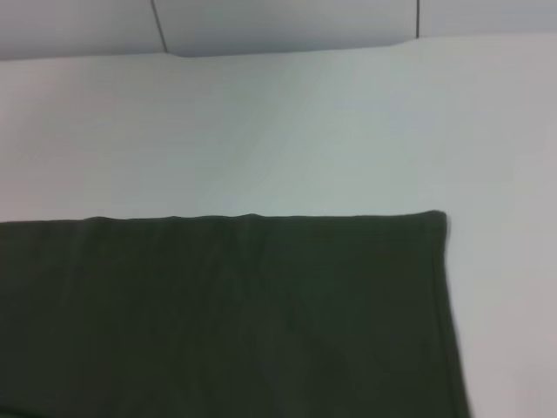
(1) Estimate the distance from the camera to the surface at column 452, row 333.
Solution: 0.368 m
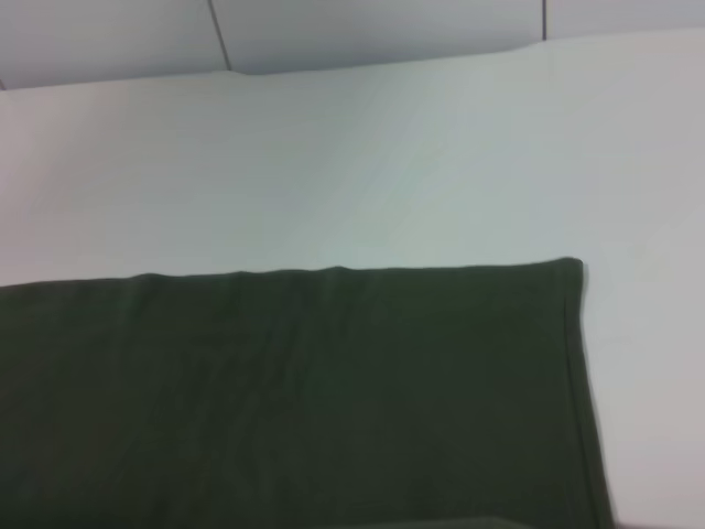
(2) Estimate the distance from the camera to the surface at column 594, row 89.
Solution: 0.670 m
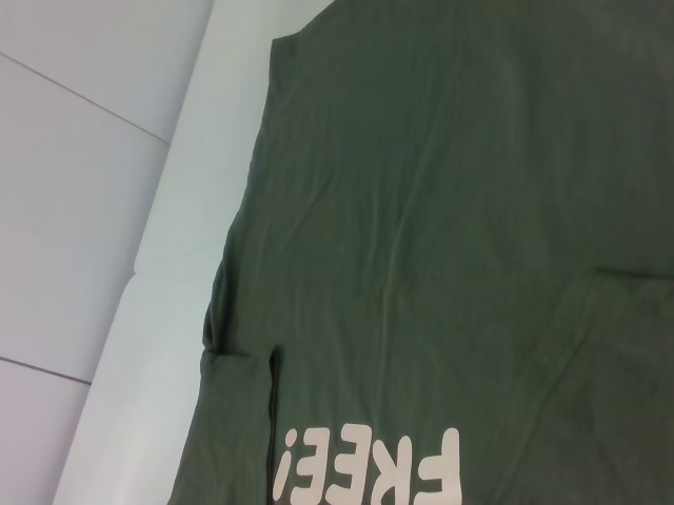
(3) Estimate the distance from the camera to the surface at column 254, row 230.
Solution: 0.662 m
